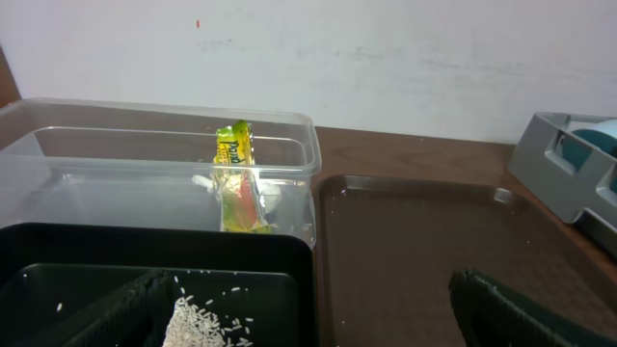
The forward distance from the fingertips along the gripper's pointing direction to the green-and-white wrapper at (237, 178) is 19.1cm.
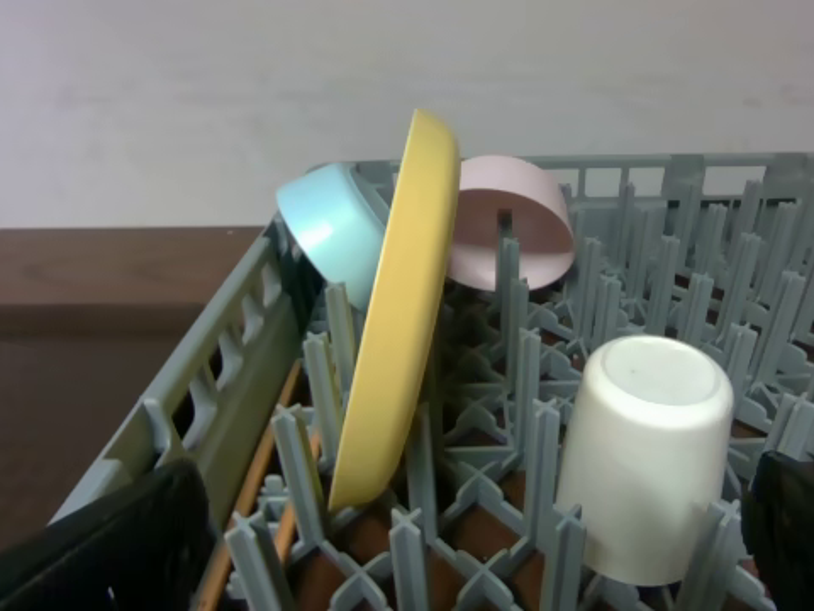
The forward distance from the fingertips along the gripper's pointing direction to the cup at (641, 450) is 9.1cm.
